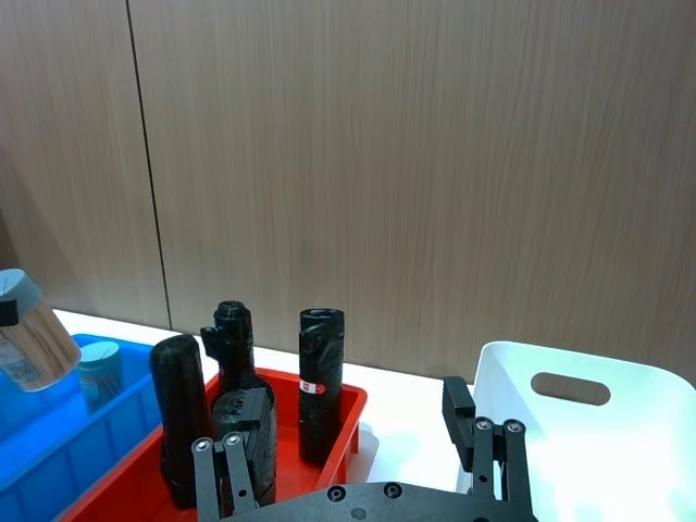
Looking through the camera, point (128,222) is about 70.3 centimeters away.
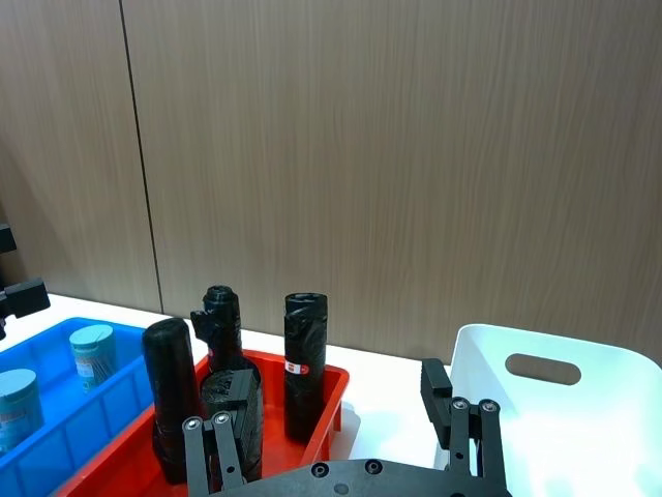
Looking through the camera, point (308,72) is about 54.2 centimeters away.
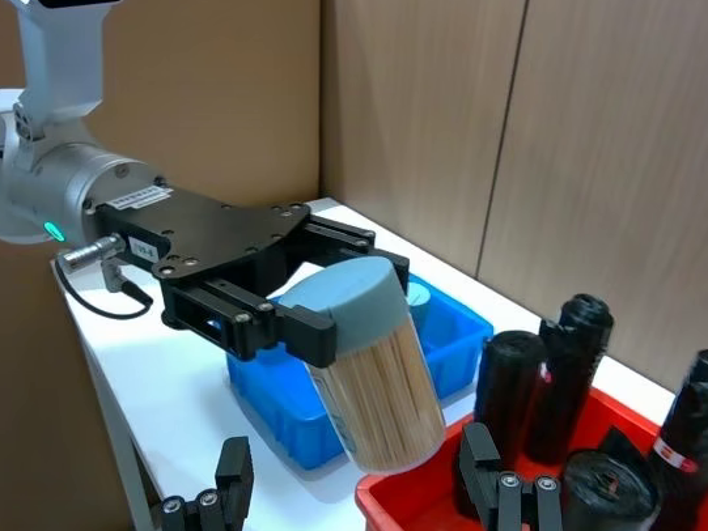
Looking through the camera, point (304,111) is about 91.0 centimeters away.
